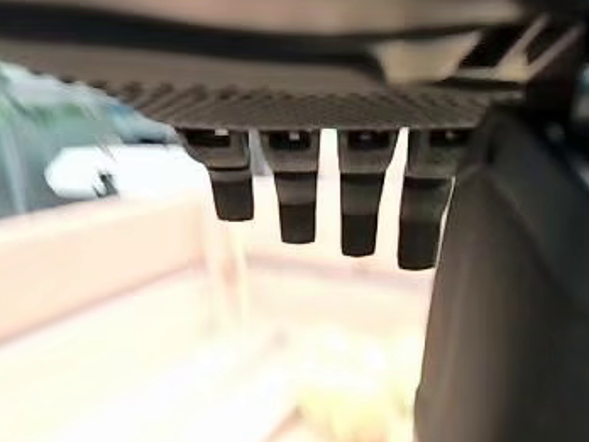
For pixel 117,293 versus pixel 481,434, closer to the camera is pixel 481,434.
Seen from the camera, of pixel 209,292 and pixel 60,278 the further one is pixel 209,292.
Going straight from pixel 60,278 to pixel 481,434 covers 31.2 centimetres.
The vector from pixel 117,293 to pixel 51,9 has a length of 32.3 centimetres.
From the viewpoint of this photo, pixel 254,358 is 35.1 centimetres away.
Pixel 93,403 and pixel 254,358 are 10.4 centimetres apart.
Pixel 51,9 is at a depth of 5.5 centimetres.
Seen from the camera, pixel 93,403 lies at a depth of 30.9 centimetres.
